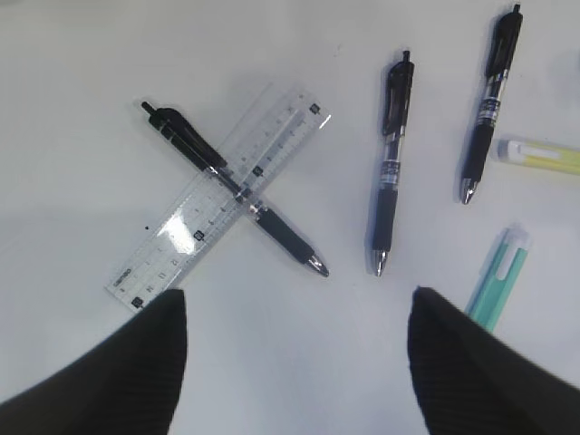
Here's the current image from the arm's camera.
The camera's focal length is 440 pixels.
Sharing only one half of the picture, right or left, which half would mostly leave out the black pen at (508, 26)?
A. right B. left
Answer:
B
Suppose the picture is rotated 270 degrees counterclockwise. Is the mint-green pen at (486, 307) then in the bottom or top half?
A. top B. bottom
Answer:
B
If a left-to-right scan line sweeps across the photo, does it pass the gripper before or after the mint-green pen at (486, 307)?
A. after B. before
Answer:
B
